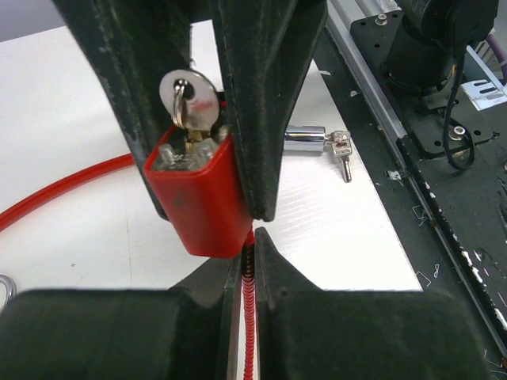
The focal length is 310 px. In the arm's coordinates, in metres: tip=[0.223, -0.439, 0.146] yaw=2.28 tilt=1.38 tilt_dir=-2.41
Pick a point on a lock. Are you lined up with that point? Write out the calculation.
Lock: pixel (191, 170)
Going straight down, the gripper lands at: (247, 232)
Gap right in the image: about -0.001 m
Gap up in the image: about -0.019 m (measured in the arm's xy plane; from this camera angle, the point appears above the landing spot)
Image right, in the arm's axes = (cos(yaw), sin(yaw)) = (cos(2.28), sin(2.28)) = (-0.651, 0.759)
Image up, in the arm's axes = (-sin(yaw), cos(yaw)) = (-0.759, -0.651)
Move = gap right * image right + gap up * image up = -0.001 * (-0.651, 0.759) + (-0.019) * (-0.759, -0.651) = (0.015, 0.012) m
Goal = tip + move = (0.223, -0.439) + (0.015, 0.012) = (0.238, -0.427) m
Length of the move = sqrt(0.015^2 + 0.012^2) = 0.019 m
Lined up (within 0.02 m)? 0.019 < 0.02, so yes
